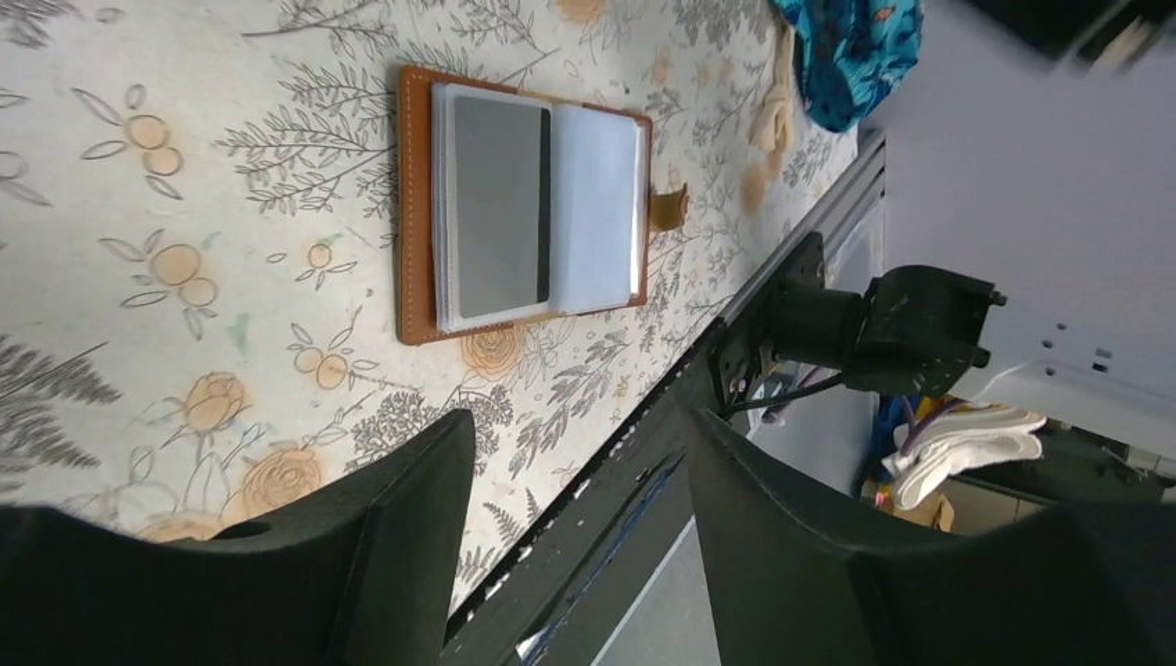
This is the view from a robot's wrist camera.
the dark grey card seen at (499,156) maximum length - 9 cm
